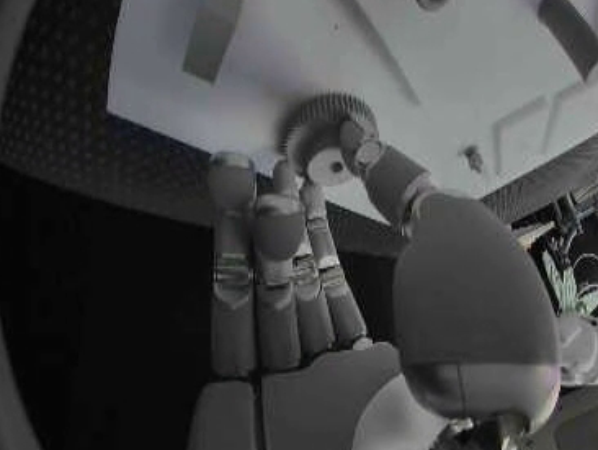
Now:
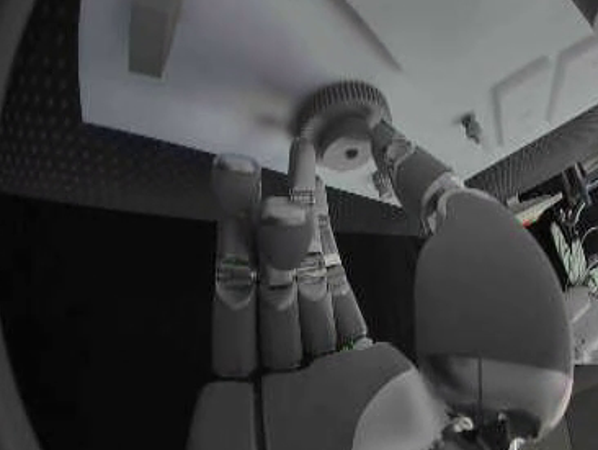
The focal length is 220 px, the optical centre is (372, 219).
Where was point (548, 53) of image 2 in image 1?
[545, 94]
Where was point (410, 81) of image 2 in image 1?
[425, 115]
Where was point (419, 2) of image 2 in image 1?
[443, 51]
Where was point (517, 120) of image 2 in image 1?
[515, 152]
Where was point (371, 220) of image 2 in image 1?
[372, 240]
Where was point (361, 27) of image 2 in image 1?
[390, 65]
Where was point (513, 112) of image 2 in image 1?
[512, 145]
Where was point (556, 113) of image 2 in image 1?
[551, 146]
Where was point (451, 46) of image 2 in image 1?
[464, 88]
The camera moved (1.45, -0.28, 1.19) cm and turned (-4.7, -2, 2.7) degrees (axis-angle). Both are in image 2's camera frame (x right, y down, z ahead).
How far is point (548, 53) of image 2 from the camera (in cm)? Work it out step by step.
Same point in image 1: (545, 94)
Lens distortion: too large to triangulate
Estimated depth ≈ 11.3 cm
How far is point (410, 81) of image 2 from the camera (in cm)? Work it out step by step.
Same point in image 1: (425, 115)
Lens distortion: too large to triangulate
Estimated depth ≈ 12.1 cm
